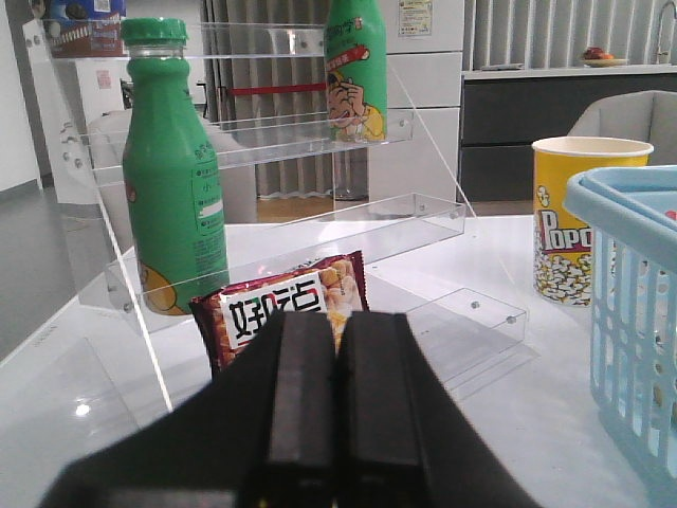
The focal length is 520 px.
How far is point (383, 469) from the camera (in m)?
0.069
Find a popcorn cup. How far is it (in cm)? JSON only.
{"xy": [563, 238], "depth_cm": 57.1}
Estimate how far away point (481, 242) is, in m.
0.809
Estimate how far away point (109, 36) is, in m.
0.446
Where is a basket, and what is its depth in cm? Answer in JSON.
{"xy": [626, 203], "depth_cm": 31.3}
